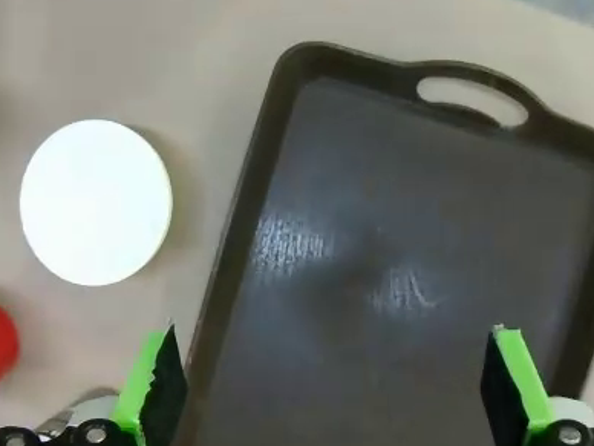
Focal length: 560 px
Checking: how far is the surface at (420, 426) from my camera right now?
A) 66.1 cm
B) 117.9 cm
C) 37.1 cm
C) 37.1 cm
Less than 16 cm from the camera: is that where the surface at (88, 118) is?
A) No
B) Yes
A) No
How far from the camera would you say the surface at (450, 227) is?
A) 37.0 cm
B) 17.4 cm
A) 37.0 cm
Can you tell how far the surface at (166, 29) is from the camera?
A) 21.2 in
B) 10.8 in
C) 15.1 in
C) 15.1 in
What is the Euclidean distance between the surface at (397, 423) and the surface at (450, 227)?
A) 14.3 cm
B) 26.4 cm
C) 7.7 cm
A) 14.3 cm
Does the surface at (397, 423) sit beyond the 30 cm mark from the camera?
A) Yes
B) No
A) Yes
